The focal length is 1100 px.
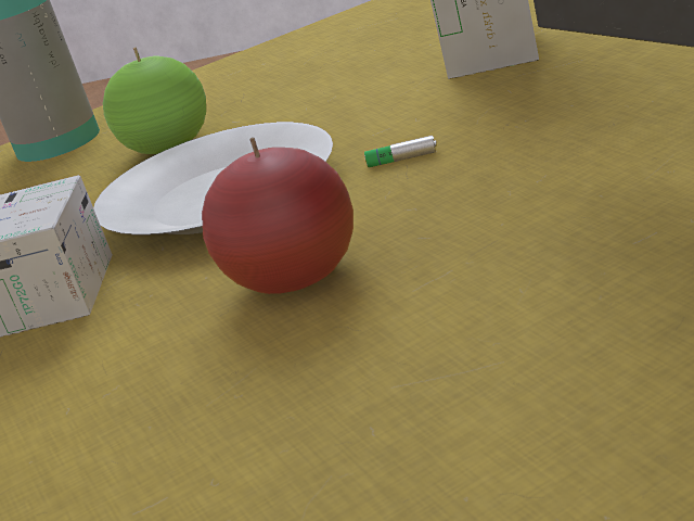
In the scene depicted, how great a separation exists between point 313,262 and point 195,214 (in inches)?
6.62

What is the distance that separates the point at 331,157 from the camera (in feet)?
2.368

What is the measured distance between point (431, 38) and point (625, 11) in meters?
0.366

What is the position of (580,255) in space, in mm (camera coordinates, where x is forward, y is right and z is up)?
(525, 112, 2)

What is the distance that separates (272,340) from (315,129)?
231 millimetres

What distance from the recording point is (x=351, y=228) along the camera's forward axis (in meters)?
0.557

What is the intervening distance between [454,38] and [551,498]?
18.52 inches

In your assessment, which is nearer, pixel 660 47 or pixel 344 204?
pixel 344 204

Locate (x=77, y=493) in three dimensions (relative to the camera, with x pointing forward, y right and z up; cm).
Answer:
(46.0, -11.1, -9.6)

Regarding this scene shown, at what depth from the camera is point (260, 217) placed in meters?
0.526

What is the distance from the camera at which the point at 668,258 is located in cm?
50.1

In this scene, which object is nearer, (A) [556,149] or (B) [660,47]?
(A) [556,149]

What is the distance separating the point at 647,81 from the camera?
69.8 cm

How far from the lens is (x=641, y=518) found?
361mm

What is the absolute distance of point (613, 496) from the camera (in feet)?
1.227

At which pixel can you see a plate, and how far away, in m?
(189,176), 0.743 m

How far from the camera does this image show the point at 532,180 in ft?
2.009

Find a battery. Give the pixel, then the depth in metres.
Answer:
[400, 151], 0.681 metres
